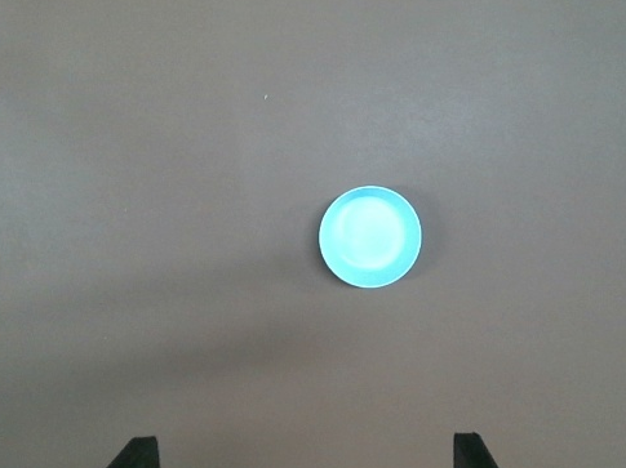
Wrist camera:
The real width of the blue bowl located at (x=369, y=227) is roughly 12 centimeters.
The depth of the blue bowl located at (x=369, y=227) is 63 centimeters.
